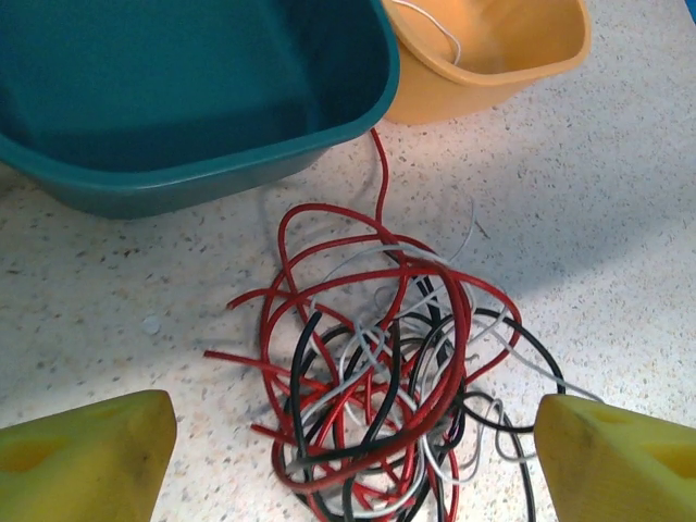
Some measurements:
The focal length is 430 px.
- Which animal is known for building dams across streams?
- The beaver is known for building dams across streams.
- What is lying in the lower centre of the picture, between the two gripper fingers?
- A tangle of wires
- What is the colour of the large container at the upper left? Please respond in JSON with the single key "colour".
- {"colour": "teal"}
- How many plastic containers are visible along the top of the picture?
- Two containers
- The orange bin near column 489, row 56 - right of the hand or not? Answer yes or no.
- yes
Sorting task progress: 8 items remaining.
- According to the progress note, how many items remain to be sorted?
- 8 items
